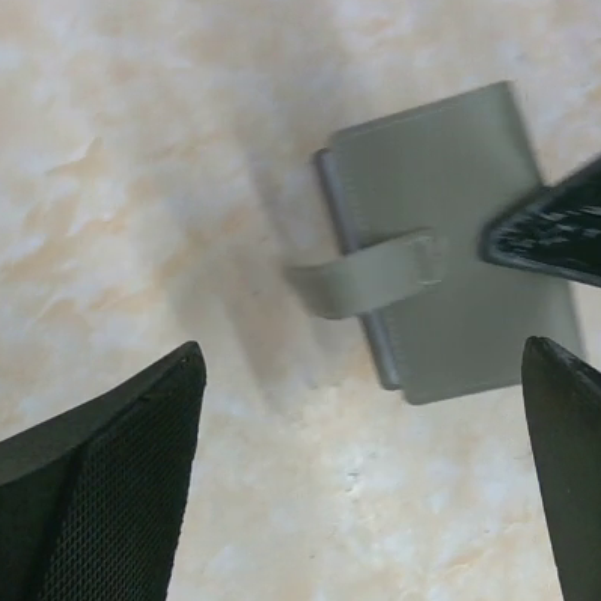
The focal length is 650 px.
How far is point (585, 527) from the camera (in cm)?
10.5
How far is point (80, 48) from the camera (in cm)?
28.4
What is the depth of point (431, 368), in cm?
24.1
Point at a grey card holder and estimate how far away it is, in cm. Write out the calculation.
Pixel: (430, 167)
Endpoints: (381, 119), (464, 393)
Apparent span = sqrt((464 - 381)**2 + (393 - 119)**2) = 286 px
Actual span ~ 10.3 cm
Depth = focal length * actual span / apparent span = 650 * 10.3 / 286 = 23.4 cm
